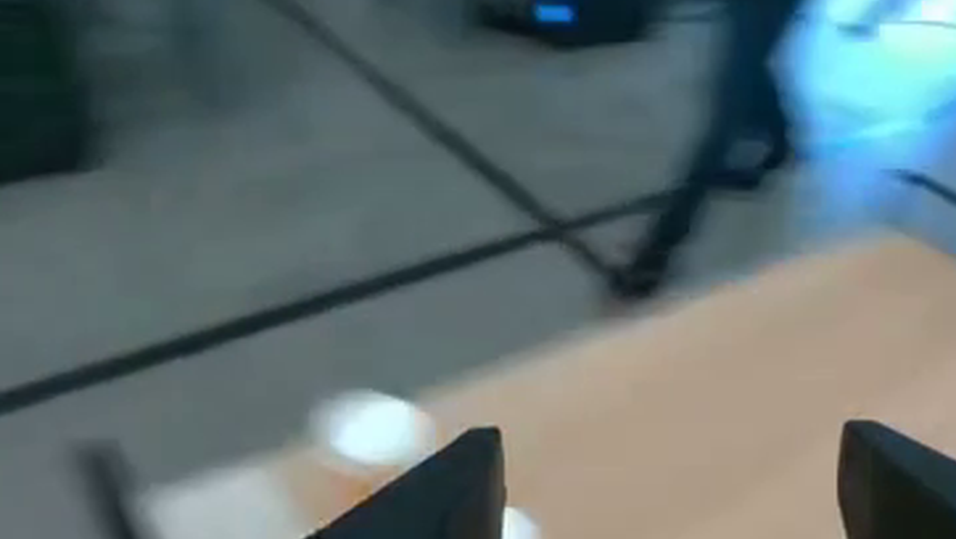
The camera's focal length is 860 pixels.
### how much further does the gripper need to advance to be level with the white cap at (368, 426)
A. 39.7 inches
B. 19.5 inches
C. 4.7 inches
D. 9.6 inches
C

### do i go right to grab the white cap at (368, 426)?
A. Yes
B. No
B

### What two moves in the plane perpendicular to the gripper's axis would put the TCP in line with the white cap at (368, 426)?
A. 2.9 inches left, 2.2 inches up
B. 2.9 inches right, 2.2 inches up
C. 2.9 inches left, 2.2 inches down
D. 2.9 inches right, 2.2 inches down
C

